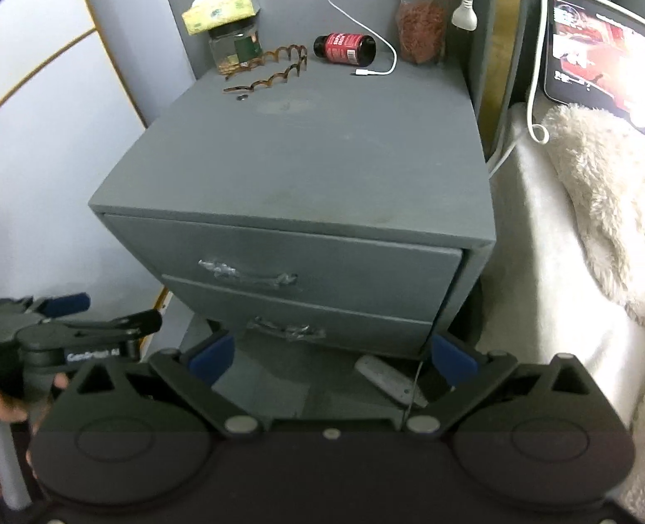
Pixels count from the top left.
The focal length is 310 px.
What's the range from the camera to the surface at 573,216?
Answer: about 23.4 centimeters
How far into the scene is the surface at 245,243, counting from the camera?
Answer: about 31.9 centimeters
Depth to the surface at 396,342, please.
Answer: about 48.8 centimeters
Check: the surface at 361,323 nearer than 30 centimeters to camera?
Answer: nope
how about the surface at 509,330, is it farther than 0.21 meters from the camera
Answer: yep
